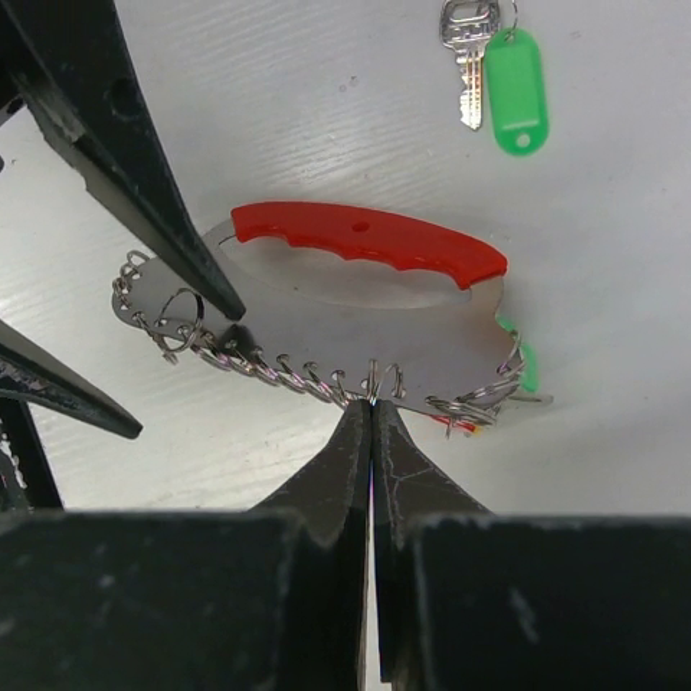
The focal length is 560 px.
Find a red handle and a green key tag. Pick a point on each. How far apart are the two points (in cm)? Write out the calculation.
Red handle: pixel (406, 244), depth ≈ 20.9 cm
Green key tag: pixel (513, 64), depth ≈ 21.9 cm
Difference across the image ≈ 8.4 cm
Depth difference = 21.9 − 20.9 = 1.0 cm
Straight-line distance = √(difference across the image² + depth difference²) = √(8.4² + 1.0²) = 8.5 cm
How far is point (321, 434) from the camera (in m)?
0.24
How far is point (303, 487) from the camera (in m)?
0.09
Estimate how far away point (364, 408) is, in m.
0.14
